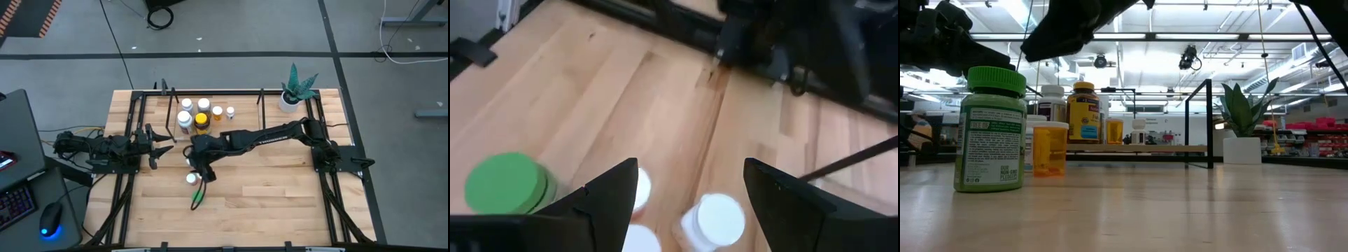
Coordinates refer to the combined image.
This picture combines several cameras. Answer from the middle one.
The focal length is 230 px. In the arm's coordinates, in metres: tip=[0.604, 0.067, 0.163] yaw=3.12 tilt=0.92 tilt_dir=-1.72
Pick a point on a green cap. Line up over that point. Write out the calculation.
Green cap: at (506, 183)
Going straight down, the gripper lands at: (657, 221)
Gap right in the image ~ -0.113 m
Gap up in the image ~ 0.006 m
Image right, in the arm's axes = (cos(yaw), sin(yaw)) = (cos(3.12), sin(3.12)) = (-1.000, 0.022)
Image up, in the arm's axes = (-sin(yaw), cos(yaw)) = (-0.022, -1.000)
Move = gap right * image right + gap up * image up = -0.113 * (-1.000, 0.022) + 0.006 * (-0.022, -1.000) = (0.113, -0.008) m
Goal = tip + move = (0.604, 0.067) + (0.113, -0.008) = (0.717, 0.059) m
Distance to move = sqrt(0.113**2 + (-0.008)**2) = 0.113 m
Lined up before the move (within 0.02 m)? 0.113 >= 0.02, so no
